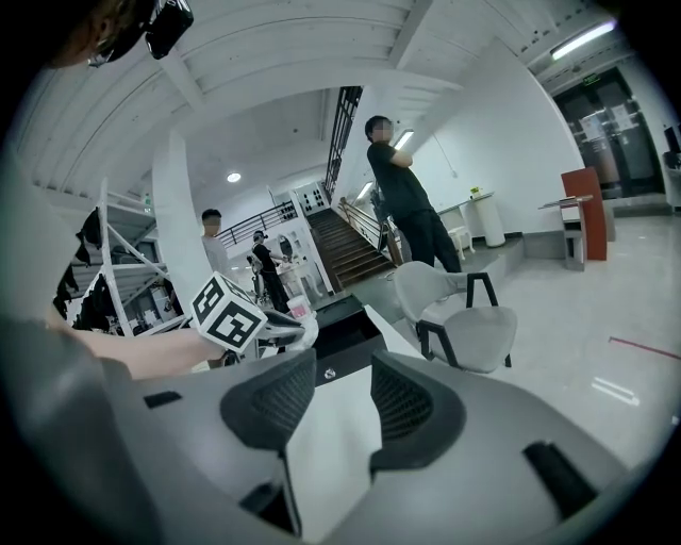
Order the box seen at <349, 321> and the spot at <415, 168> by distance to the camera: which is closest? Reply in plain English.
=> Pretty sure it's the box seen at <349, 321>.
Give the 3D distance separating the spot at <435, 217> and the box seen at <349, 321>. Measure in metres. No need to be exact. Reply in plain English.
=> Approximately 1.2 metres.
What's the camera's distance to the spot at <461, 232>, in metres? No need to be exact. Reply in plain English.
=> Close to 2.0 metres.
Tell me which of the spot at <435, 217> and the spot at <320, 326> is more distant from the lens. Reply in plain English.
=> The spot at <435, 217>, I'd say.
